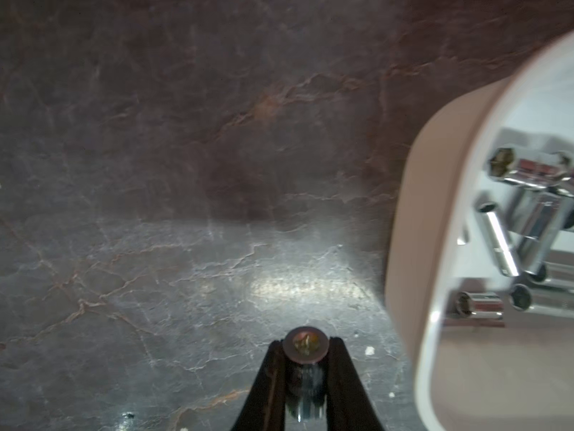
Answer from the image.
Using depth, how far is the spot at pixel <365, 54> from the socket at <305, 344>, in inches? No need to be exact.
Approximately 5 inches.

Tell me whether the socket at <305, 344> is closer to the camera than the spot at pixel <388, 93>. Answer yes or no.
Yes.

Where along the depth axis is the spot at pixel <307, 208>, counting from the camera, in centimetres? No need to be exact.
Approximately 14 centimetres.

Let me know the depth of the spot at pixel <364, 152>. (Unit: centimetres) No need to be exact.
Approximately 13 centimetres.

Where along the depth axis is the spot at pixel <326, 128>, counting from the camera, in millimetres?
Approximately 130 millimetres.

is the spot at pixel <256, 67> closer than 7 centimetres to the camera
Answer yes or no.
No.

